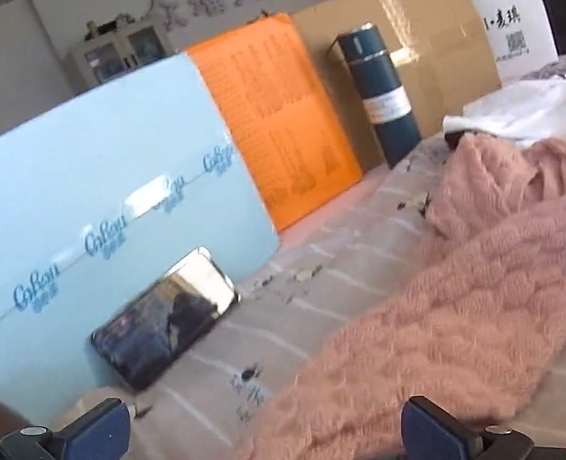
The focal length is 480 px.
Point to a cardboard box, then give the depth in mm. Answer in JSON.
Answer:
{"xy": [428, 35], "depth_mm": 803}

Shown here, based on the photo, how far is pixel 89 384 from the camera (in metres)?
0.419

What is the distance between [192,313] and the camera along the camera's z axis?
0.488 m

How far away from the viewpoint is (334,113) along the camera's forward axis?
0.723 metres

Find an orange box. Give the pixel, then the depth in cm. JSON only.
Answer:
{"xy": [272, 113], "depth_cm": 67.5}

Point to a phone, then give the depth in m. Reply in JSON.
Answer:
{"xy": [165, 317], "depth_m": 0.470}

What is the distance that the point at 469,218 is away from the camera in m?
0.402

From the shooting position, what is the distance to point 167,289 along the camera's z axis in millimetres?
485

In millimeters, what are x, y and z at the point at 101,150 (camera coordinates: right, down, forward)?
(-181, -83, 460)

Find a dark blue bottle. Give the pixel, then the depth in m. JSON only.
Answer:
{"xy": [379, 96], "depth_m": 0.685}

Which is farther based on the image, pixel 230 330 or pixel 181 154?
pixel 181 154

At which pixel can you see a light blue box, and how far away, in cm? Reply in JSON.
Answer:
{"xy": [6, 230], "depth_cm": 38.2}

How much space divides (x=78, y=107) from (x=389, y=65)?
0.440m

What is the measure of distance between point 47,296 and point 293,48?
49.0 centimetres

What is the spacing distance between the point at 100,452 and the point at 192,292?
0.395 metres

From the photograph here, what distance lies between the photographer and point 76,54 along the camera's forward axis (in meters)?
3.524

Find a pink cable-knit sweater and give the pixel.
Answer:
[480, 294]

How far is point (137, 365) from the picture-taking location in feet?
1.430

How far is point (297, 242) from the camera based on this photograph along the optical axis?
62.9 centimetres

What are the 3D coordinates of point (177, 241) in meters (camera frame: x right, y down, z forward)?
(-0.113, 0.011, 0.514)

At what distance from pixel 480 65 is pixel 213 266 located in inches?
26.79

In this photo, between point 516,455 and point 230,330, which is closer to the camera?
point 516,455

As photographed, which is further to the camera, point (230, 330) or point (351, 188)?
point (351, 188)
